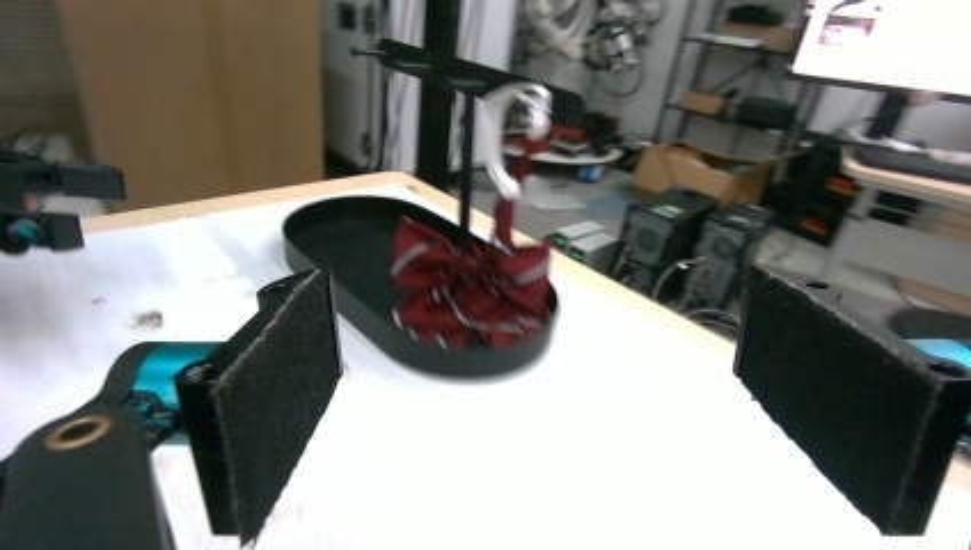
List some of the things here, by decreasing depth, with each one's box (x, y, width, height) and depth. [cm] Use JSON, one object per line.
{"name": "metal shelving rack", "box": [655, 0, 165, 154], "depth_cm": 320.7}
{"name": "cardboard box", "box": [680, 89, 46, 28], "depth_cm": 287.6}
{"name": "cardboard box", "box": [634, 142, 154, 64], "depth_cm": 265.4}
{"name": "cardboard box", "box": [717, 23, 85, 30], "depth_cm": 254.5}
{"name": "cardboard box", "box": [57, 0, 268, 211], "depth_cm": 164.7}
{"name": "black desktop computer", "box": [680, 204, 94, 108], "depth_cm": 164.4}
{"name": "black desktop computer", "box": [616, 188, 101, 110], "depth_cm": 158.1}
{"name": "white monitor", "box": [792, 0, 179, 101], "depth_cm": 129.8}
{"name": "black oval tray", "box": [284, 197, 275, 181], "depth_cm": 52.8}
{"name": "dark red striped cloth", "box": [392, 199, 158, 149], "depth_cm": 40.7}
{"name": "black metal stand", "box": [355, 39, 229, 197], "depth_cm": 40.0}

